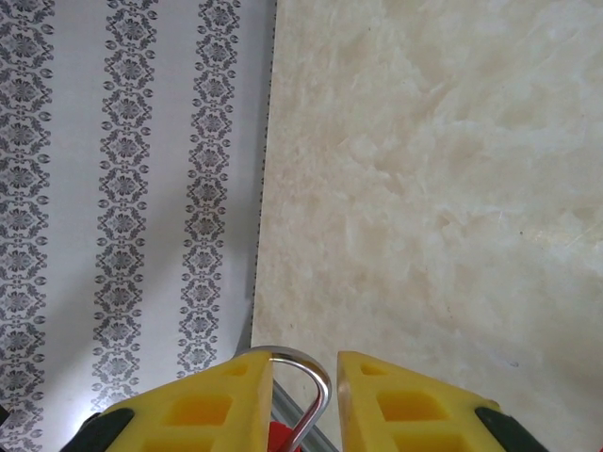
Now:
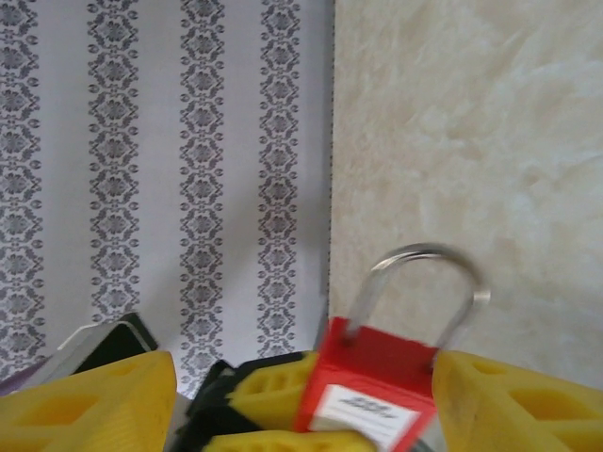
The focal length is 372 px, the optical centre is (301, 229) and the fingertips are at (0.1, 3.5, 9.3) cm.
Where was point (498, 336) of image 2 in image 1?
[407, 359]
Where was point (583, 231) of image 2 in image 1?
[482, 275]
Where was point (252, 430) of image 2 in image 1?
out of view
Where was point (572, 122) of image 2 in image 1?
[480, 177]
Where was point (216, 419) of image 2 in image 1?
out of view
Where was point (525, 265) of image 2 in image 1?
[433, 298]
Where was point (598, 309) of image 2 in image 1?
[489, 345]
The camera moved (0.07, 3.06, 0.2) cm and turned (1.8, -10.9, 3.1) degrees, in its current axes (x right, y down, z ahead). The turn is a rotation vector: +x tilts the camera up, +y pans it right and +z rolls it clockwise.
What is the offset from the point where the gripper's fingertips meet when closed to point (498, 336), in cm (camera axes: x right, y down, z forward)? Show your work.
Same point in image 1: (407, 359)
Lens distortion: small
Corrected for the turn = (407, 359) rotated by (-1.8, 10.9, -3.1) degrees = (499, 375)
Parallax in y = 375 − 336 = 39 px
Pixels from centre = 375 − 229 = 146 px
Depth = (focal length × move down − pixels from centre × move ahead) ÷ parallax = (372 × 3.06 − 146 × 0.2) ÷ 39 = (1138.32 − 29.2) ÷ 39 = 1109.12 ÷ 39 = 28.4 cm
Right of the camera ≈ 15.2 cm
Down from the camera ≈ 8.3 cm
Offset = (right, down, depth) − fingertips = (15.2, 8.3, 28.4) − (0.1, 3.5, 9.3) = (15.1, 4.8, 19.1) cm
Would closing now pinch that exact spot? no
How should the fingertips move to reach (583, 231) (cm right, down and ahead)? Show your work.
Same point in image 1: (482, 275)
Lens distortion: small
Corrected for the turn = (482, 275) rotated by (-1.8, 10.9, -3.1) degrees = (584, 280)
Parallax in y = 280 − 231 = 49 px
Pixels from centre = 280 − 229 = 51 px
Depth = (focal length × move down − pixels from centre × move ahead) ÷ parallax = (372 × 3.06 − 51 × 0.2) ÷ 49 = (1138.32 − 10.2) ÷ 49 = 1128.12 ÷ 49 = 23.0 cm
Right of the camera ≈ 17.7 cm
Down from the camera ≈ 0.1 cm
Offset = (right, down, depth) − fingertips = (17.7, 0.1, 23.0) − (0.1, 3.5, 9.3) = (17.6, -3.4, 13.7) cm
Would closing now pinch that exact spot? no
